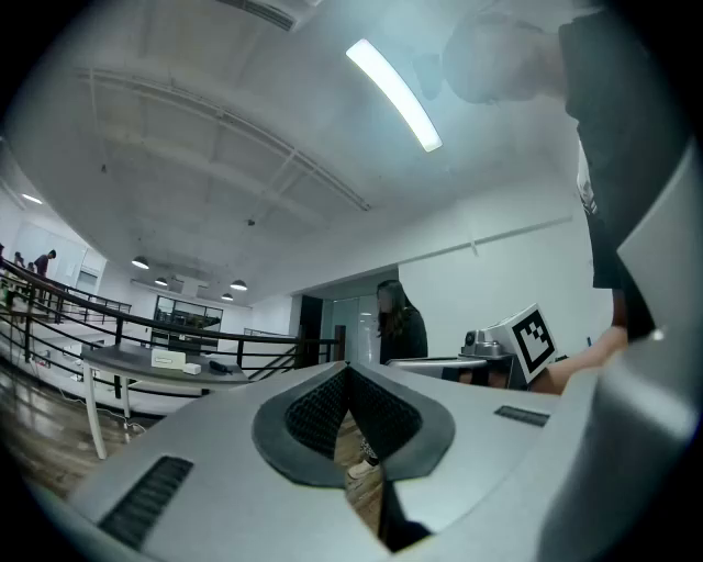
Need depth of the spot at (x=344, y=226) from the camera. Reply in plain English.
In this image, the depth of the spot at (x=344, y=226) is roughly 342.8 centimetres.
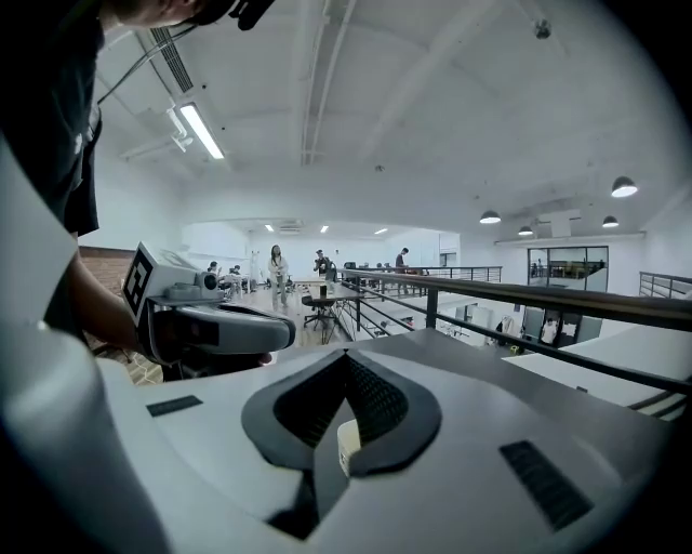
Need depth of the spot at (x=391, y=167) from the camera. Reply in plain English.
In this image, the depth of the spot at (x=391, y=167) is roughly 366.9 centimetres.
